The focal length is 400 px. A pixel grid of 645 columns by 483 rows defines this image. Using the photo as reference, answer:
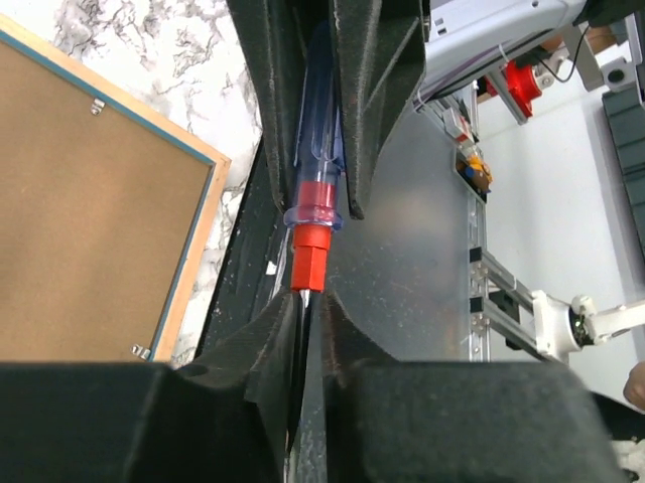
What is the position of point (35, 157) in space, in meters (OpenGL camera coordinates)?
(-0.219, 0.067, -0.295)

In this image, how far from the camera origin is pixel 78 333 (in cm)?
28.8

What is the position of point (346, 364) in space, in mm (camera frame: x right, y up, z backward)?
(4, -23, -77)

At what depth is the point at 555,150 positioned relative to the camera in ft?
8.246

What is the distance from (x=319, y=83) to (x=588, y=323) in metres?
1.015

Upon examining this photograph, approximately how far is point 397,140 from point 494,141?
243.8cm

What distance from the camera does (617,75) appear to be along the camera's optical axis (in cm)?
71.0

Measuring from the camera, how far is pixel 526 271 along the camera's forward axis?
91.60 inches

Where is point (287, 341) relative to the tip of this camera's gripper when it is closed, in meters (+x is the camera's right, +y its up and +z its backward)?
(-0.005, -0.010, 0.029)

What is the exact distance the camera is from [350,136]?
0.131 metres

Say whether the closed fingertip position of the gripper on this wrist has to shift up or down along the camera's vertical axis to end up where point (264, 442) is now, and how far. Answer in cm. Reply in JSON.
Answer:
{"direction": "down", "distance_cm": 2.1}

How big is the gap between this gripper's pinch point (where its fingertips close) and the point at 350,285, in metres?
0.385

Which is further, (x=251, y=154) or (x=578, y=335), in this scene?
(x=578, y=335)

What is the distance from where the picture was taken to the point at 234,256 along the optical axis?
1.358 feet

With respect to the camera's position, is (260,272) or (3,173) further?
(260,272)

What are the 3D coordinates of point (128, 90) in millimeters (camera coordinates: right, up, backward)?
(-188, 149, -373)

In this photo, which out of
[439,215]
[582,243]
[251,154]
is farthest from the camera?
[582,243]

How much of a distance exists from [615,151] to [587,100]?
460 millimetres

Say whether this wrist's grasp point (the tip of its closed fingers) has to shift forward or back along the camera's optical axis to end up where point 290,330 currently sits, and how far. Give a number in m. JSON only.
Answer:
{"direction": "back", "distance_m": 0.025}

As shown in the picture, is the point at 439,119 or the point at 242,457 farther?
the point at 439,119

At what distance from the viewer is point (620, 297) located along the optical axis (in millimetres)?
1994

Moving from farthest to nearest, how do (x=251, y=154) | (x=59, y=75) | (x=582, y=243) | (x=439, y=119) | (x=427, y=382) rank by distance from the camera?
1. (x=582, y=243)
2. (x=439, y=119)
3. (x=251, y=154)
4. (x=59, y=75)
5. (x=427, y=382)

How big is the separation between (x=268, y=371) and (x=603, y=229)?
259.0cm

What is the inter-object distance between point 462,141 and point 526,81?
63.3cm

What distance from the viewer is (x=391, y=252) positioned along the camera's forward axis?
61.8 centimetres

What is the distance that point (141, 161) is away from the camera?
0.354 m

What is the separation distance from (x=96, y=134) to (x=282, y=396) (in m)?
0.315
